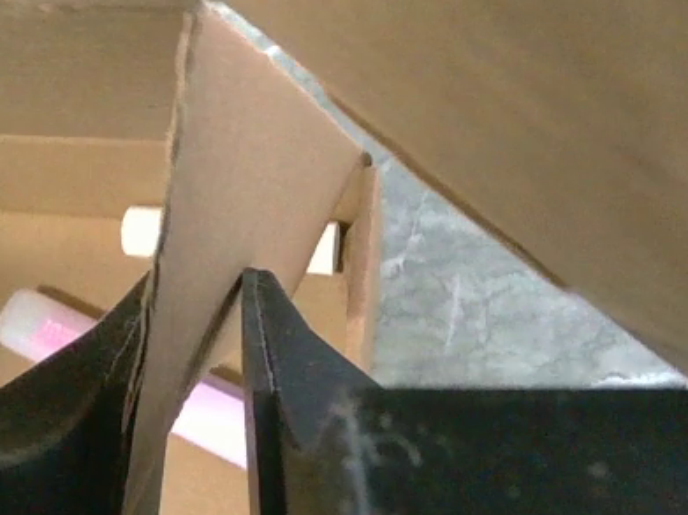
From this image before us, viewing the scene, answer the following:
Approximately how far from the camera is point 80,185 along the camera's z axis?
27.7 centimetres

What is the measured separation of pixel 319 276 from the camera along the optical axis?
0.289 m

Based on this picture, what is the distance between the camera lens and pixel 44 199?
291mm

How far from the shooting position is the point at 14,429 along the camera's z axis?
0.227 ft

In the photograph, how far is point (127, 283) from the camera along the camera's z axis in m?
0.295

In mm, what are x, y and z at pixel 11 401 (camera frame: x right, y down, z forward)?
(-36, 15, 79)

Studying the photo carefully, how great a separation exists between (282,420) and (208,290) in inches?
1.88

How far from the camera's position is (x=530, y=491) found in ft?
0.110

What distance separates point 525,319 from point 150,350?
202mm

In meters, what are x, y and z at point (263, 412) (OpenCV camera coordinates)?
(-0.009, 0.016, 0.081)

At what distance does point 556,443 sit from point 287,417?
0.044 metres

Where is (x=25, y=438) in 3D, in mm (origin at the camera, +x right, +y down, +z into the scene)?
(-28, 16, 65)

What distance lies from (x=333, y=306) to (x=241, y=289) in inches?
6.21

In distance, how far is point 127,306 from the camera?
0.380ft

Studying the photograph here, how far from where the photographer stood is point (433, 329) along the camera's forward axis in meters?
0.283

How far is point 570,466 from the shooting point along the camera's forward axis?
1.36 inches
